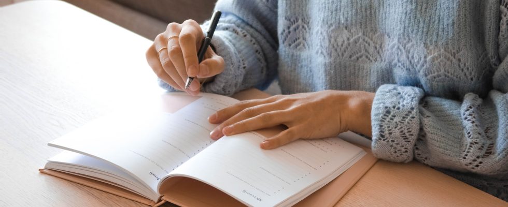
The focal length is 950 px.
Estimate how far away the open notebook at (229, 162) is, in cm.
97.0
